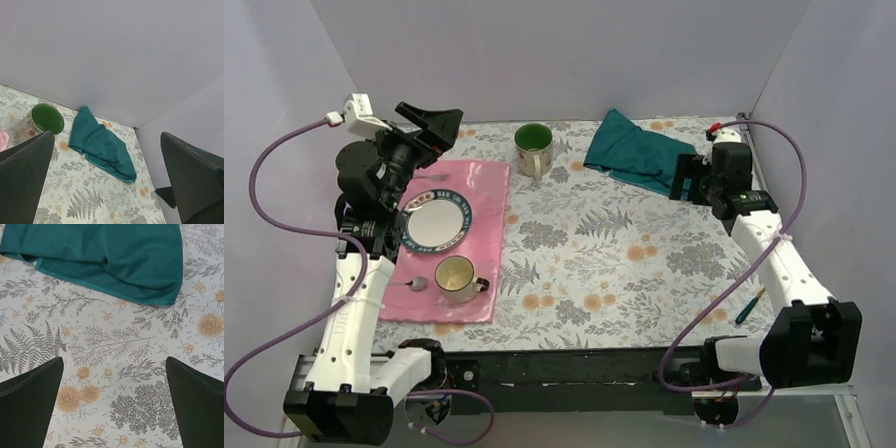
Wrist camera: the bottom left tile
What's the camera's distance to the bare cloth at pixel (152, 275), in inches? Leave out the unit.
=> 12.4
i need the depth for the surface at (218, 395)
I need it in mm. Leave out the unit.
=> 74
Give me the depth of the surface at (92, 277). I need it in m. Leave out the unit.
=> 0.337
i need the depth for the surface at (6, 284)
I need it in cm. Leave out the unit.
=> 36.0
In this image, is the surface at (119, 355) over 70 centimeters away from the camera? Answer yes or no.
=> no
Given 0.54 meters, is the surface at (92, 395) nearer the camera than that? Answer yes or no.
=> yes
